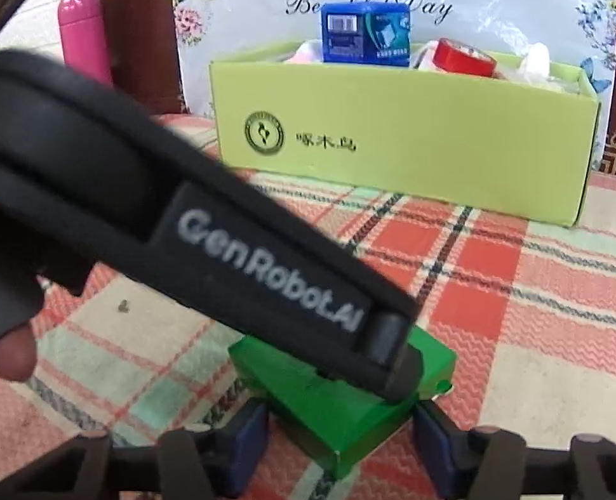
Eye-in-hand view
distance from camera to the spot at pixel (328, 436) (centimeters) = 12.8
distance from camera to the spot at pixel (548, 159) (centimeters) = 26.1
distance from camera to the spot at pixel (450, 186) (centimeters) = 30.4
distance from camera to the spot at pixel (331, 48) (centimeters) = 35.8
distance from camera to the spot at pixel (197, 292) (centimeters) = 6.2
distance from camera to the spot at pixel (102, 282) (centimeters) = 25.6
